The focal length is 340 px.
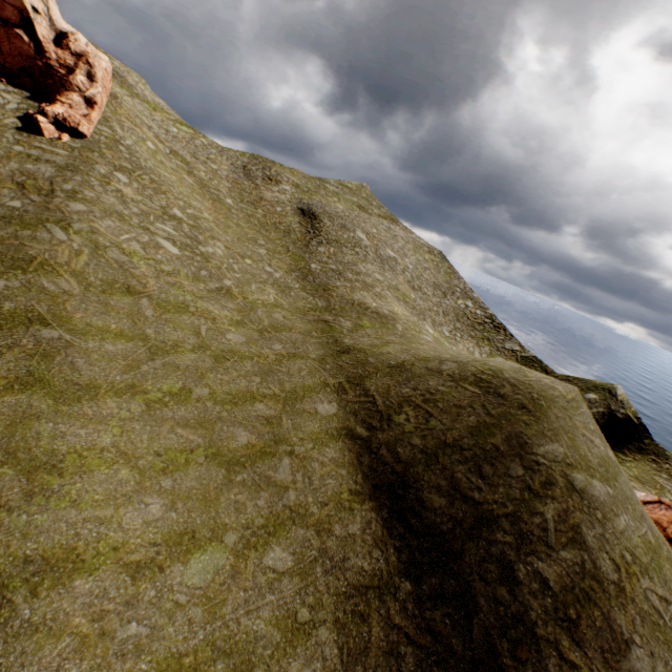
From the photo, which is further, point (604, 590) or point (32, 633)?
point (604, 590)

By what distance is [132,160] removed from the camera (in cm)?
2575

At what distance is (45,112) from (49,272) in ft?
49.9

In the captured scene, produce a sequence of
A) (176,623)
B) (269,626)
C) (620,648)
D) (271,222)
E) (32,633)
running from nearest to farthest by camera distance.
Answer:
(32,633) → (176,623) → (269,626) → (620,648) → (271,222)

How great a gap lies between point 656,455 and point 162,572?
126 feet

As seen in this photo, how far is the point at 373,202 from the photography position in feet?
223

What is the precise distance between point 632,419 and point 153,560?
39.2 meters

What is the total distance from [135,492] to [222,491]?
289 cm

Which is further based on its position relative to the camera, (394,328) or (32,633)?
(394,328)

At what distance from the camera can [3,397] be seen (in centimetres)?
1182

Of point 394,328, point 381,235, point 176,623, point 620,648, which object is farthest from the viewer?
point 381,235

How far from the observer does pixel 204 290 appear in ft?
70.6

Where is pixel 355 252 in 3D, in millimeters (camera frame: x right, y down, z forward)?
(2144, -9215, 37094)

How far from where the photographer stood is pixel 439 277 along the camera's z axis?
156ft

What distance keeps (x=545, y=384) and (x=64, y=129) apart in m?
34.5

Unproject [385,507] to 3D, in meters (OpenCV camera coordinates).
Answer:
(2.04, 7.01, 13.73)

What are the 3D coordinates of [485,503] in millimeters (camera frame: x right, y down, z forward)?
(5918, 6624, 13289)

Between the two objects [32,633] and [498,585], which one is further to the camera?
[498,585]

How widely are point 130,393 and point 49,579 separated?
6518 mm

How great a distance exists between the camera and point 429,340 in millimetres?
27016

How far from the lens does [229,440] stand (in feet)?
47.7

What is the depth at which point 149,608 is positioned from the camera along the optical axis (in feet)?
31.9

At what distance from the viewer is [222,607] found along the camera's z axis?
10461mm
